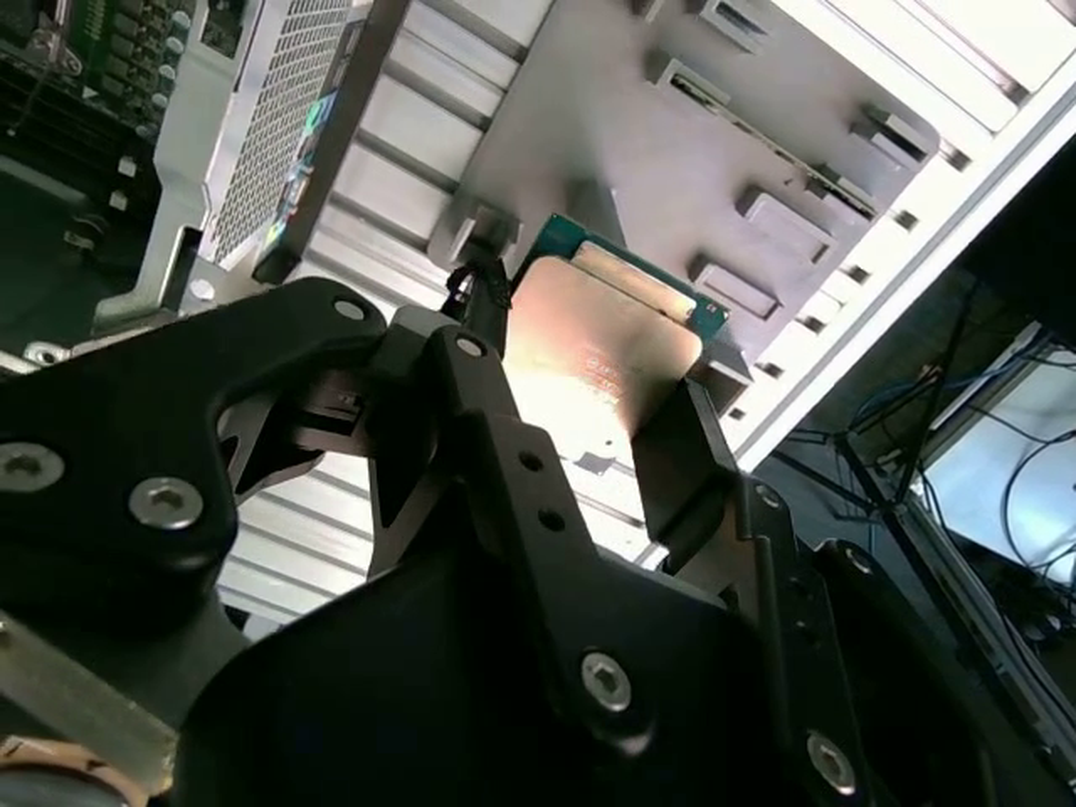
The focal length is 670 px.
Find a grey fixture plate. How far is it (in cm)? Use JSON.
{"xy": [584, 116], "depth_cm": 35.4}
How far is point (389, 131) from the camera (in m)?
0.364
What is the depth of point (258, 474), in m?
0.102
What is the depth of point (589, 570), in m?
0.077
